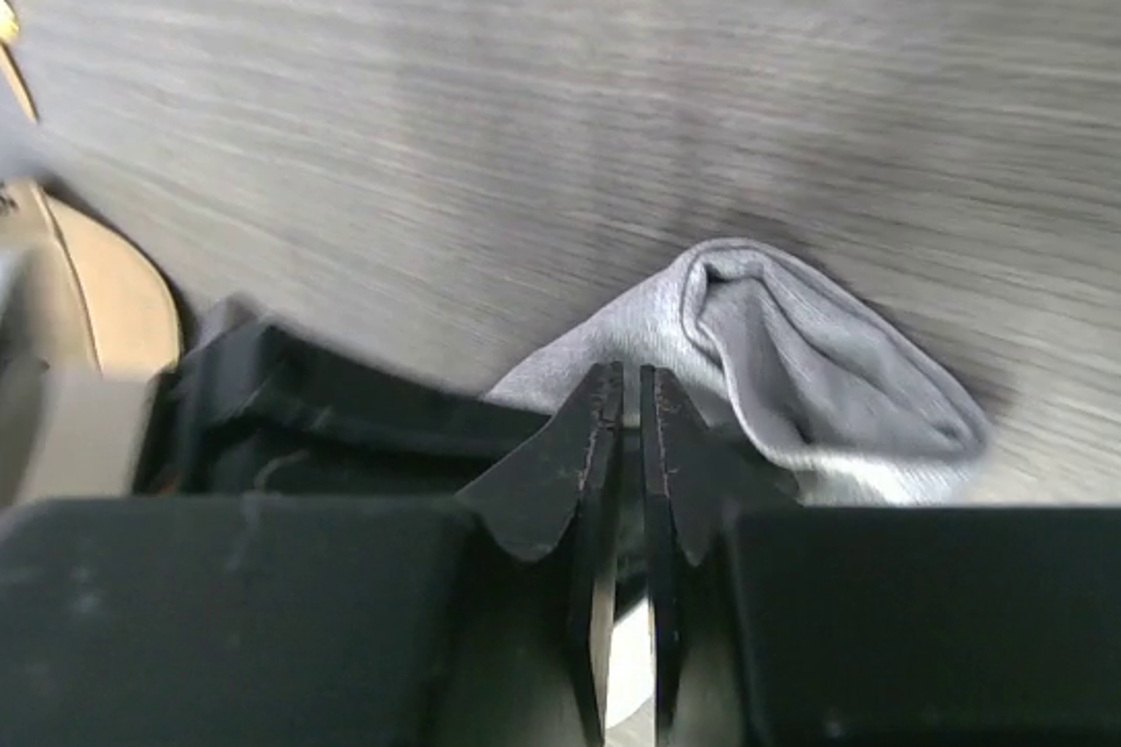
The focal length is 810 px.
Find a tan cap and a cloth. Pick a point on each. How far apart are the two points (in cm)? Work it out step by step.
Tan cap: at (100, 304), depth ≈ 44.2 cm
Cloth: at (771, 345), depth ≈ 18.4 cm
Offset across the image ≈ 32.9 cm
Depth offset = 44.2 − 18.4 = 25.8 cm
Distance = √(offset across the image² + depth offset²) = √(32.9² + 25.8²) = 41.8 cm
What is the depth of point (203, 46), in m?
0.302
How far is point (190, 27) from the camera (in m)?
0.301
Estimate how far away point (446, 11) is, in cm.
21.7
